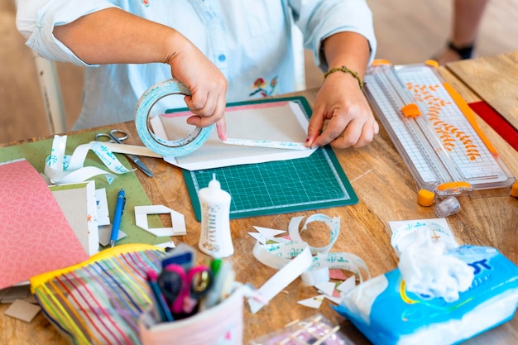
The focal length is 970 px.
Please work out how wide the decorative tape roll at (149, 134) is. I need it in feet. 0.3
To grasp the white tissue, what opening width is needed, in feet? 0.3
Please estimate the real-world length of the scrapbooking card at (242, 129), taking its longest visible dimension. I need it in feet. 0.8
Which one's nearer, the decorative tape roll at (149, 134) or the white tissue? white tissue
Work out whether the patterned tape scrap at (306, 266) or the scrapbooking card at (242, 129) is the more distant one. scrapbooking card
